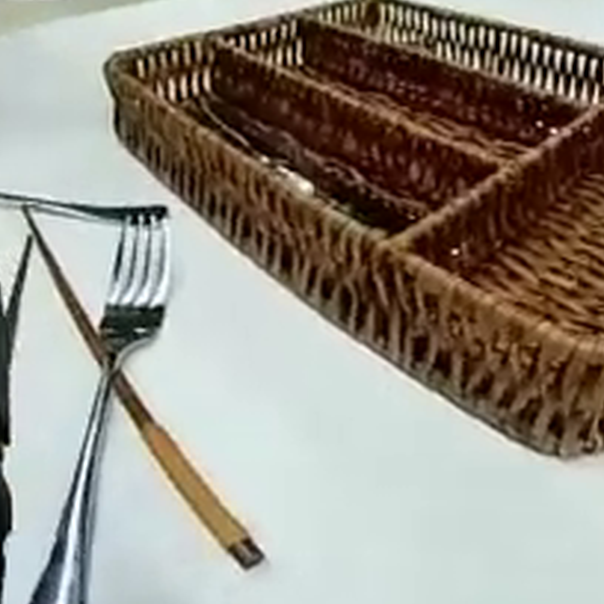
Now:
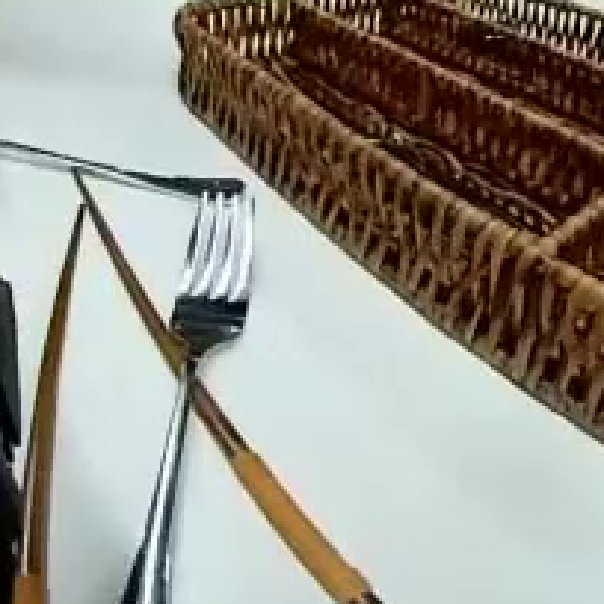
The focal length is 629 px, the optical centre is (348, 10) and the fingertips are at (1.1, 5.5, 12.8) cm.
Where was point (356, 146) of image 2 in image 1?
[246, 167]
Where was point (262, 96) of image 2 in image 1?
[175, 130]
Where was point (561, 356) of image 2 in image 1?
[423, 338]
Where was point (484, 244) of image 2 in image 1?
[346, 242]
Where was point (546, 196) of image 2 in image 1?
[435, 200]
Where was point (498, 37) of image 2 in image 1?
[403, 57]
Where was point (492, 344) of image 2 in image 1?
[371, 331]
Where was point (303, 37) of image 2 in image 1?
[224, 74]
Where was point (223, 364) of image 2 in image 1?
[141, 357]
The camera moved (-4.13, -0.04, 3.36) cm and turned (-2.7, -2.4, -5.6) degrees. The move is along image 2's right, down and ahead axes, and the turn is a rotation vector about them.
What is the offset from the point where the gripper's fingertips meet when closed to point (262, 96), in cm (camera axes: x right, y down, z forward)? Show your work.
Match in image 1: (175, 130)
Lens distortion: too large to triangulate
Depth by eye ~ 27.2 cm
Right of the camera = (x - centre x) * depth / focal length = (262 - 348) * 27.2 / 629 = -3.7 cm
Down from the camera = (y - centre y) * depth / focal length = (96 - 10) * 27.2 / 629 = 3.7 cm
Offset = (right, down, depth) - fingertips = (-3.7, 3.7, 27.2) - (1.1, 5.5, 12.8) = (-4.8, -1.8, 14.4) cm
Between the fingers? no
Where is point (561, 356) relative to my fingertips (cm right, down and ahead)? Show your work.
Match in image 1: (423, 338)
Lens distortion: too large to triangulate
Depth by eye ~ 16.0 cm
Right of the camera ~ 6.4 cm
Down from the camera ~ 10.4 cm
Offset = (right, down, depth) - fingertips = (6.4, 10.4, 16.0) - (1.1, 5.5, 12.8) = (5.3, 4.9, 3.2) cm
Between the fingers? no
